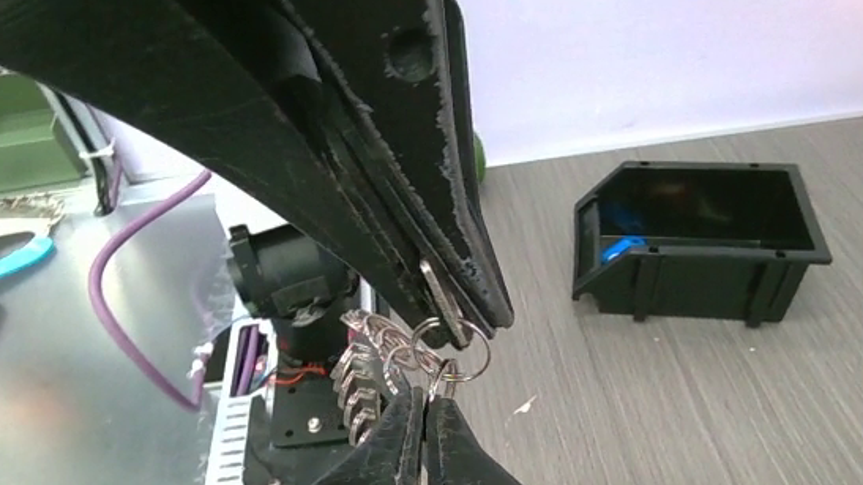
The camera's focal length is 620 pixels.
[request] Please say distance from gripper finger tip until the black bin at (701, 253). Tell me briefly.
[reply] About 14.4 in straight-line.
